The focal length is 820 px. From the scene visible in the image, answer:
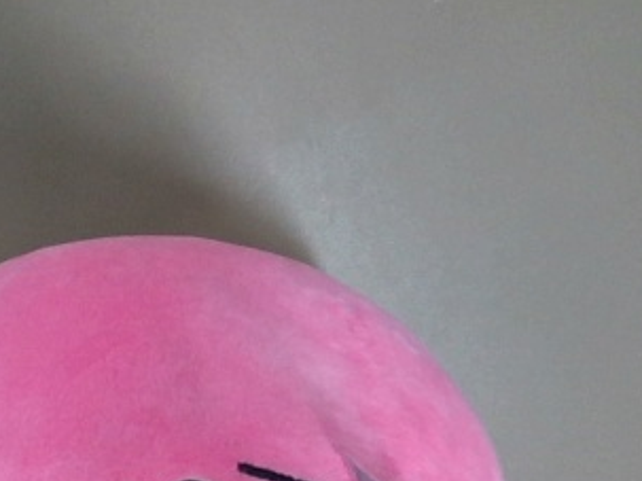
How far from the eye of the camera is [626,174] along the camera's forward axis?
40.8 centimetres

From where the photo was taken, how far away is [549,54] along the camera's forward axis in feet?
1.303

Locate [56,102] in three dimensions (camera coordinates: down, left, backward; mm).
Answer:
(-62, 120, -366)

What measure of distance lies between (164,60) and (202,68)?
17 mm

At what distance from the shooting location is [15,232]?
36.8 cm

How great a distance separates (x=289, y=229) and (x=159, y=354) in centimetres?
16.0

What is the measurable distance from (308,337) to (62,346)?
8.2 centimetres

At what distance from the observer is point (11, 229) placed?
36.8 cm

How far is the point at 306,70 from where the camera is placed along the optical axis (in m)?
0.381

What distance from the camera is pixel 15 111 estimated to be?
36.3 cm

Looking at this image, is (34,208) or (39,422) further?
(34,208)

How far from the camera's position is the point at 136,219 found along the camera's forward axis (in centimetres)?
37.5

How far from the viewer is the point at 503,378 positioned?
40.9 cm

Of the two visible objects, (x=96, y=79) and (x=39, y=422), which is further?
(x=96, y=79)

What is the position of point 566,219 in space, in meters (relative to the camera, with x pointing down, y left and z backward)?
(-0.009, -0.115, -0.406)

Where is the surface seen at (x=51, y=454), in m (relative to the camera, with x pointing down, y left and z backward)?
(0.057, 0.072, -0.208)

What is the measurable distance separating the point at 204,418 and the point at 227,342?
0.104 feet

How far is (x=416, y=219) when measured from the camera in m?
0.395

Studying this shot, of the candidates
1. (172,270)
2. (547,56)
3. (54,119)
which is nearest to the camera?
(172,270)

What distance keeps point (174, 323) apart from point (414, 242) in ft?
0.571

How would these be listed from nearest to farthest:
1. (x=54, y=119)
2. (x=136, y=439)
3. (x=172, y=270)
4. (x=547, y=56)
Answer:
(x=136, y=439), (x=172, y=270), (x=54, y=119), (x=547, y=56)

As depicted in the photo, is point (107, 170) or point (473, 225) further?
point (473, 225)

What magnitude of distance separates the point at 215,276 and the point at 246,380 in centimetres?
5.5
